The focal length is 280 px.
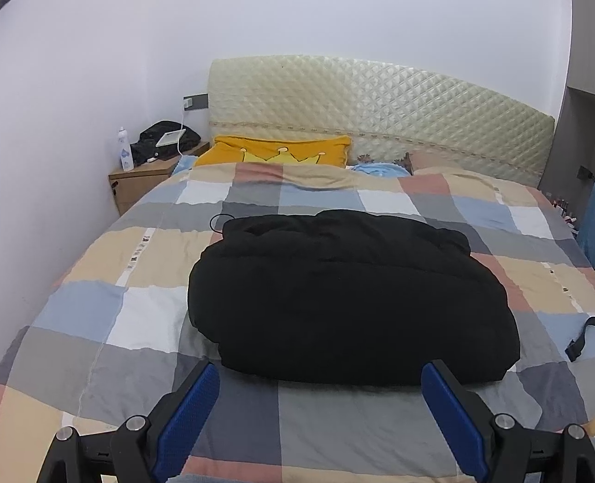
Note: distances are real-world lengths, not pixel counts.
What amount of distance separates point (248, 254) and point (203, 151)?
1.230 metres

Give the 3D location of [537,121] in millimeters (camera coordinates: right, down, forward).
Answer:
(1157, -673, 943)

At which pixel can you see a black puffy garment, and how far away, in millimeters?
[349,299], 354 millimeters

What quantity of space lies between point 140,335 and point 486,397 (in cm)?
61.7

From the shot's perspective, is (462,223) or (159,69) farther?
(159,69)

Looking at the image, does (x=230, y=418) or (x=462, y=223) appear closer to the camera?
(x=230, y=418)

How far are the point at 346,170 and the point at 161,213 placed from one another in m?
0.661

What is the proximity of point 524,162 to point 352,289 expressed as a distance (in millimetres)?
1373

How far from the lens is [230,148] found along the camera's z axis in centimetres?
117.1

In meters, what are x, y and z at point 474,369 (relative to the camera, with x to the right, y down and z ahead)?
(0.264, 0.184, 0.332)

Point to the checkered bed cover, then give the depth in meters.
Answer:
[109,313], 0.488 meters

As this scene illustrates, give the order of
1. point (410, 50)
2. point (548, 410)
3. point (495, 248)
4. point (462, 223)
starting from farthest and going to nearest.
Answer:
point (410, 50) → point (462, 223) → point (495, 248) → point (548, 410)

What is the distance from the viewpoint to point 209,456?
0.281 meters

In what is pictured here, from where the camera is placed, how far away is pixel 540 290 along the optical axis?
0.564 meters

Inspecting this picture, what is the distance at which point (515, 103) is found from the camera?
0.946m

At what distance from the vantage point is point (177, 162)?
4.018 feet

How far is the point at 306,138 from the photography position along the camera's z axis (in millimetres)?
1257

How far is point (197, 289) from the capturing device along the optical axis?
0.385 m

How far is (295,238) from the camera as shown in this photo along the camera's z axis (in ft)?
1.396
